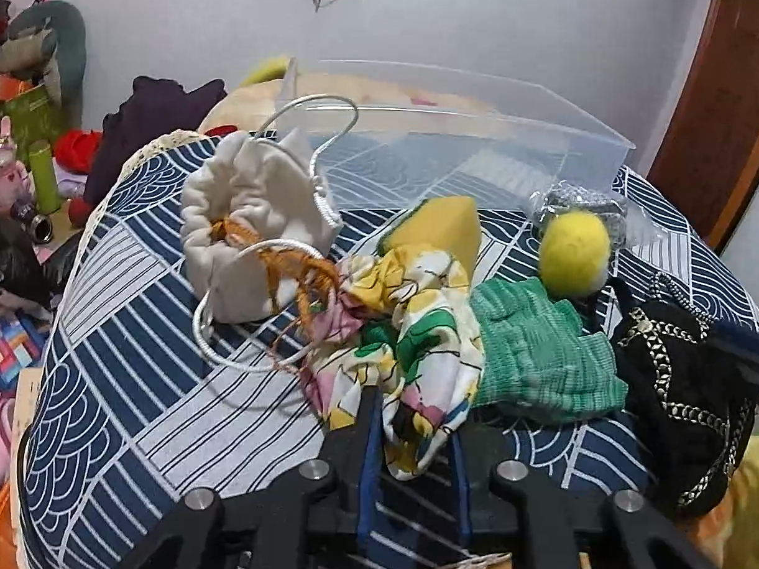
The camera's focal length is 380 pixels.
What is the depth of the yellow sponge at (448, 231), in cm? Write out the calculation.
True span: about 4.0 cm
Edges: (403, 220), (480, 240)
Span in the image = sqrt((480 - 403)^2 + (240 - 220)^2) = 80 px
Depth = focal length * true span / span in the image = 380 * 4.0 / 80 = 19.0 cm
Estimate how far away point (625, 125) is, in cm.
186.1
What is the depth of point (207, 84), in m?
0.68
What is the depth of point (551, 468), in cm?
13.5
